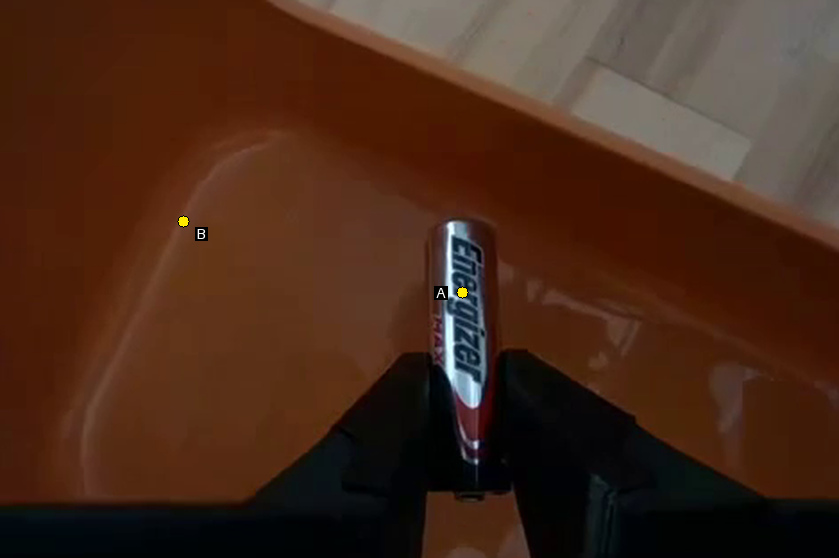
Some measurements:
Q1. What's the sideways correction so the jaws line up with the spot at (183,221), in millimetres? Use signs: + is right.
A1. -70

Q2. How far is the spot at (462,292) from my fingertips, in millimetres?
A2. 19

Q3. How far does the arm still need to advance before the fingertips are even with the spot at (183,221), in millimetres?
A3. 57

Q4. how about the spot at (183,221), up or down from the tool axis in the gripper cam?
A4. up

